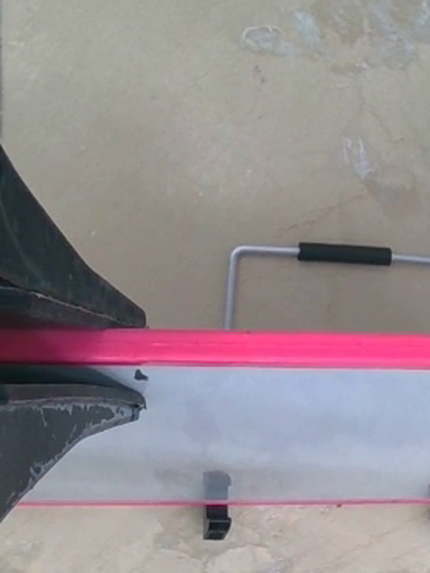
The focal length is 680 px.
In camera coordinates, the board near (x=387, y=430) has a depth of 17.1 centimetres.
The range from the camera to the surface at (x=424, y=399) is 13.9 centimetres.
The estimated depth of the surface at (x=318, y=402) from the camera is 14.4 centimetres.
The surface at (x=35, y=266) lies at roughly 9.1 centimetres from the camera.
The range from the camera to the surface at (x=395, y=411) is 15.0 centimetres.
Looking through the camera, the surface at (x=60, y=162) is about 37.2 centimetres away.
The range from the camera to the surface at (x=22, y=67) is 36.4 centimetres.
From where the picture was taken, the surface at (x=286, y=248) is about 38.7 centimetres away.
